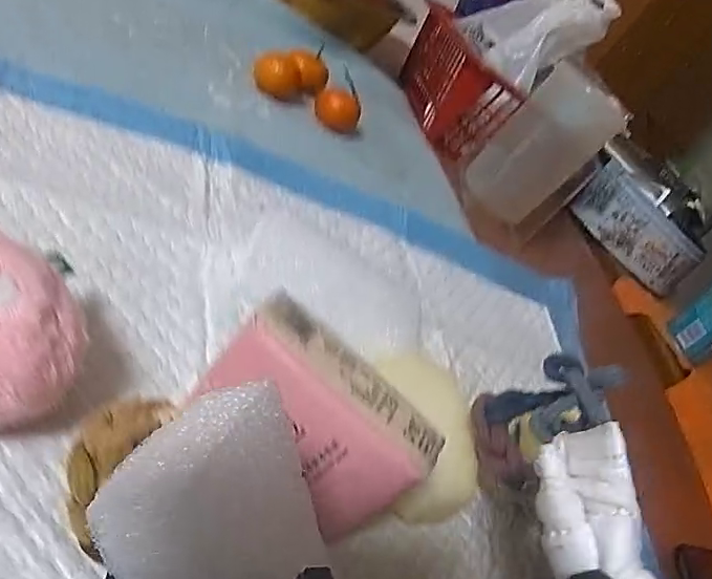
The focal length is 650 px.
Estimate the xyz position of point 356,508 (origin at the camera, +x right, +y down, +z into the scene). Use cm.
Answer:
(0.1, 7.1, 20.4)

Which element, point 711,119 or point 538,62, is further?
point 711,119

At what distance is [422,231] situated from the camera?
16.80 inches

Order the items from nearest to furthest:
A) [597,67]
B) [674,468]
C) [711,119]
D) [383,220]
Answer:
[383,220] → [674,468] → [597,67] → [711,119]

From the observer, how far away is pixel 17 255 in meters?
0.166

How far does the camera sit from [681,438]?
1.718 ft

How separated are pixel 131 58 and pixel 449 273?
24.4cm

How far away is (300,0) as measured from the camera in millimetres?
545

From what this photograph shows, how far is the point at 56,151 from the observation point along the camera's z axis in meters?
0.273

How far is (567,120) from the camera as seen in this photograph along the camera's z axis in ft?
1.588

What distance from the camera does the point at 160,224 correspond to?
279 mm

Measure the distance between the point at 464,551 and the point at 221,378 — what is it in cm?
13.6

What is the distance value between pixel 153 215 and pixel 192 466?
199 mm

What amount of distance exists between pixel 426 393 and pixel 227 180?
0.156m

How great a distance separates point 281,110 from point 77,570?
13.99 inches

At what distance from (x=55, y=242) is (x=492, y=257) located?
1.035 feet

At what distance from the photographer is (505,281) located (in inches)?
18.22

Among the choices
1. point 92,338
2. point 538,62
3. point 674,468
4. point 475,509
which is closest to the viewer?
point 92,338

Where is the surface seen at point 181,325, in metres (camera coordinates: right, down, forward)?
(-0.067, 0.013, 0.244)

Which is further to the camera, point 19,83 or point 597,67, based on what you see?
point 597,67

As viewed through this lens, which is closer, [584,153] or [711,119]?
[584,153]

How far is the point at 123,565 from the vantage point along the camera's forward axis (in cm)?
9.6

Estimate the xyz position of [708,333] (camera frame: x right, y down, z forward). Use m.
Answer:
(0.405, 0.026, 0.660)
